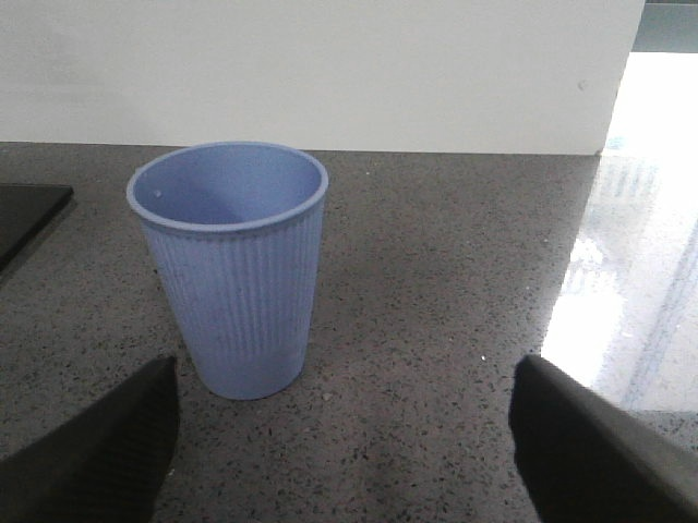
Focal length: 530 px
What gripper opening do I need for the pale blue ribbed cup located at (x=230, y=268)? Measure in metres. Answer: Something like 0.072 meters.
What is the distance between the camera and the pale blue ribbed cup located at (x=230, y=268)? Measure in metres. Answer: Depth: 0.208 meters.
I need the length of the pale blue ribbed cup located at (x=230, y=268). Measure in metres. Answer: I'd say 0.121 meters.
